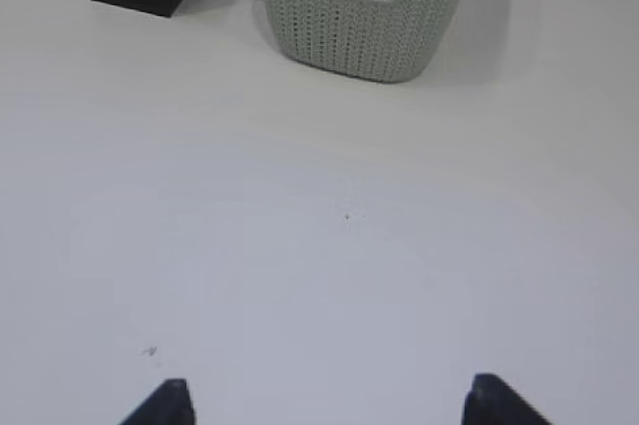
What's the distance between the gripper's fingertips and the basket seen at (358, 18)? Round it. Answer: 40 cm
